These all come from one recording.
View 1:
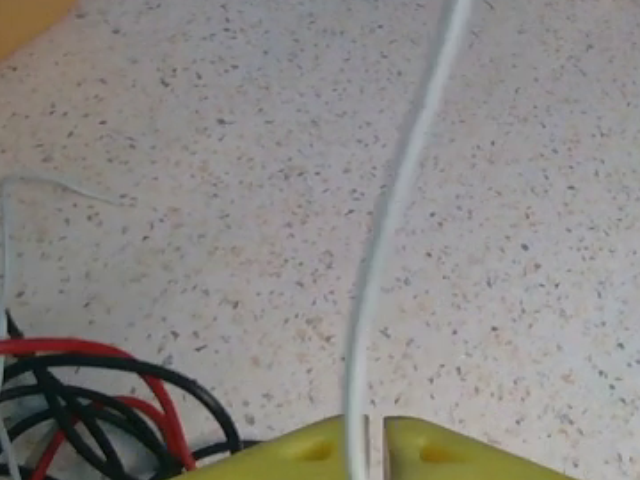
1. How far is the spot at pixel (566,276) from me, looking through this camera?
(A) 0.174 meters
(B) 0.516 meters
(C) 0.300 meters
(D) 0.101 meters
(C) 0.300 meters
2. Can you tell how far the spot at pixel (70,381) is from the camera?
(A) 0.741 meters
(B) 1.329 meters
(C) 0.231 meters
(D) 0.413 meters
(C) 0.231 meters
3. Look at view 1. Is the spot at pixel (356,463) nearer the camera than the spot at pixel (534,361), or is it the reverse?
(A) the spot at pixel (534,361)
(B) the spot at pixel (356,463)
(B) the spot at pixel (356,463)
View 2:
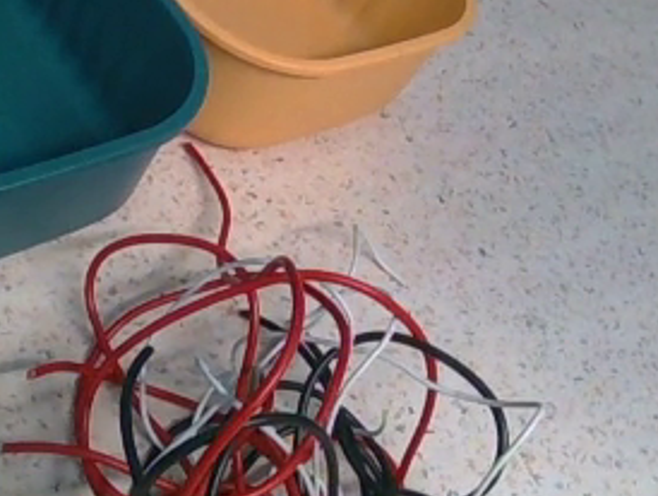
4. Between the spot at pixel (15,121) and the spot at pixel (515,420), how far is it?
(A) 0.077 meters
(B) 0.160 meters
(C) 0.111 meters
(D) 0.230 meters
(D) 0.230 meters
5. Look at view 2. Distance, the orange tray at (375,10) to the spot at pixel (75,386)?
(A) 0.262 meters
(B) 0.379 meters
(A) 0.262 meters
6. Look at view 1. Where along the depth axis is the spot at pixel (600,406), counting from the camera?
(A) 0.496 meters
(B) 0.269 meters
(B) 0.269 meters
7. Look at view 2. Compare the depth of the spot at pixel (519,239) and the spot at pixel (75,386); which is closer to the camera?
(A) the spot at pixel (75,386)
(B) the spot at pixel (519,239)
(A) the spot at pixel (75,386)
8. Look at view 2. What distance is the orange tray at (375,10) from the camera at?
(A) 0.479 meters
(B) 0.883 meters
(A) 0.479 meters
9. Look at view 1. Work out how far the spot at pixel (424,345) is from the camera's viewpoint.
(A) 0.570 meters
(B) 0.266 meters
(B) 0.266 meters
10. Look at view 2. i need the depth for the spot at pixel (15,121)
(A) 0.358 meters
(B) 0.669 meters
(A) 0.358 meters
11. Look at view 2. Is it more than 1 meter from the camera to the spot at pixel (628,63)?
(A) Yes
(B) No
(B) No
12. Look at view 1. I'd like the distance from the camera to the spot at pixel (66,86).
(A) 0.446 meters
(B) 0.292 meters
(B) 0.292 meters
